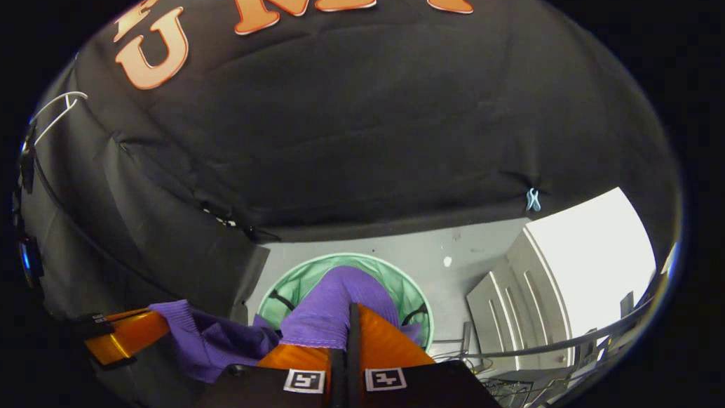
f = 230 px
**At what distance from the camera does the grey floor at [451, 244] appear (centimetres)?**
about 89.5 centimetres

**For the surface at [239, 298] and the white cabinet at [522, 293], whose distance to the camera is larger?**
the surface at [239, 298]

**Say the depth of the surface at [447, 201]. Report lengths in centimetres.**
about 93.4 centimetres

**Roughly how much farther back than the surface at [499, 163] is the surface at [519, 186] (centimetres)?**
about 11.5 centimetres

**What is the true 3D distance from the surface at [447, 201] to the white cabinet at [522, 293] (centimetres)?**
about 60.2 centimetres

